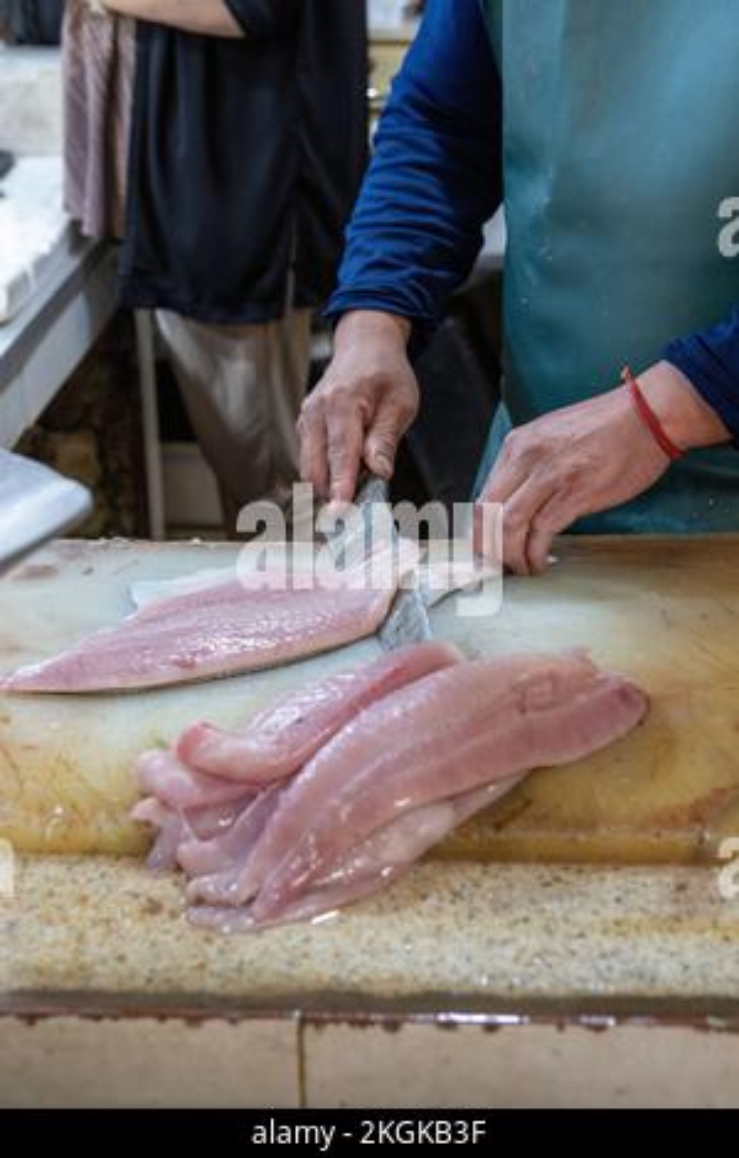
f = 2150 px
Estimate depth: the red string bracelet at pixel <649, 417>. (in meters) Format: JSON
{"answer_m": 1.41}
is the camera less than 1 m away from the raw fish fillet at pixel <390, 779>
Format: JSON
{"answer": false}
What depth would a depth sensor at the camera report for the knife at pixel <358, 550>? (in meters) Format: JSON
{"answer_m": 1.52}
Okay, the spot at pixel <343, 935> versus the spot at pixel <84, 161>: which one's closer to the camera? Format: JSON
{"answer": "spot at pixel <343, 935>"}
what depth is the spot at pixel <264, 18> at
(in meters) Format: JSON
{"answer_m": 2.07}
